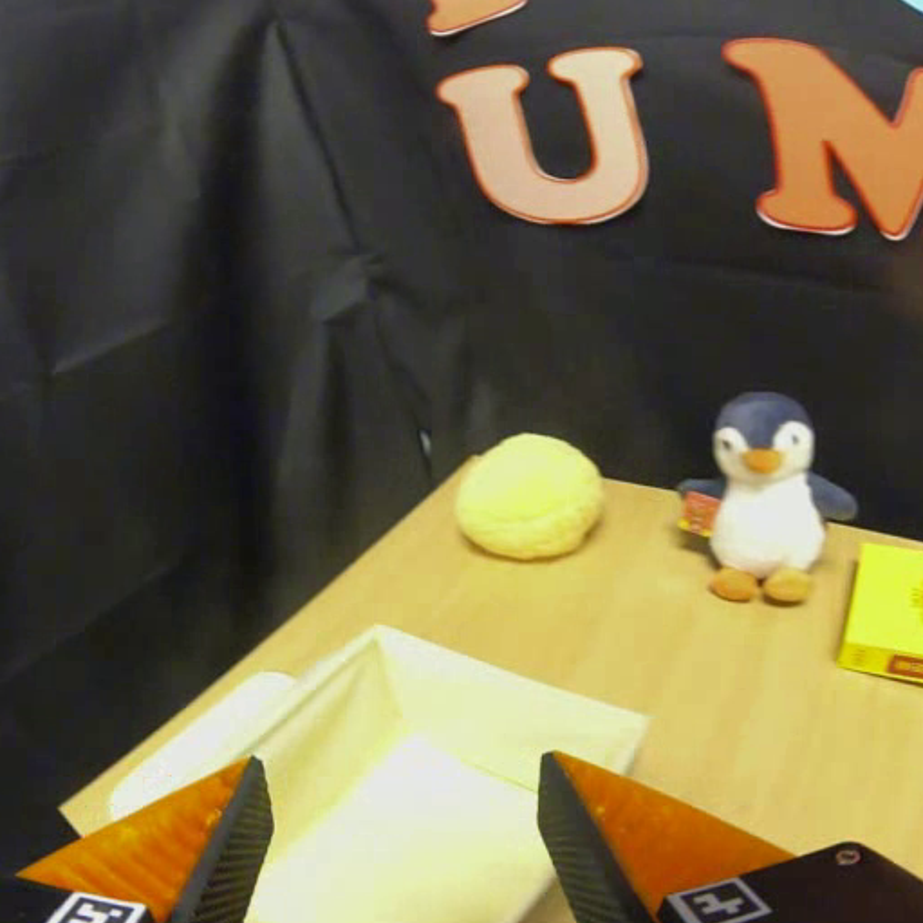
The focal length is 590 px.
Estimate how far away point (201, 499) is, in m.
1.007
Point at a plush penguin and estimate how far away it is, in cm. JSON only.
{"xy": [779, 499], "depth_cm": 50.5}
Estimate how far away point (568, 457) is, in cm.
66.1
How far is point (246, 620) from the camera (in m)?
1.138
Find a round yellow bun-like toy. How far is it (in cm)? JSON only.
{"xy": [530, 499], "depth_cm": 64.1}
